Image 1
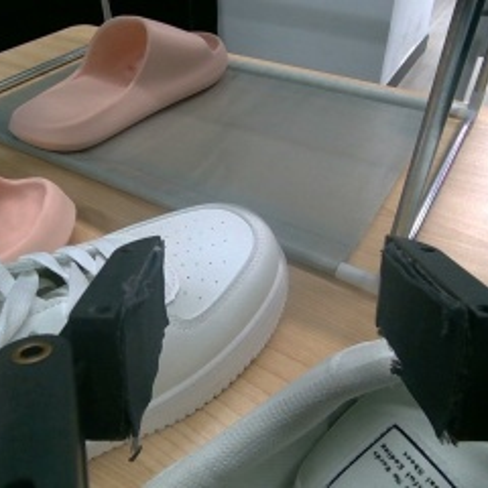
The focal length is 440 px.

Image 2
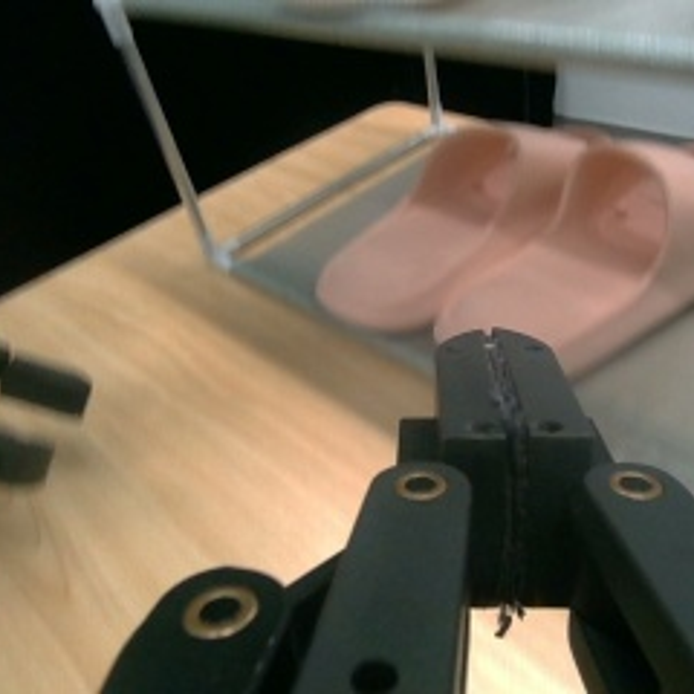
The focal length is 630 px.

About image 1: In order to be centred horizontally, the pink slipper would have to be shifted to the right.
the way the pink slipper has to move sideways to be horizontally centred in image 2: left.
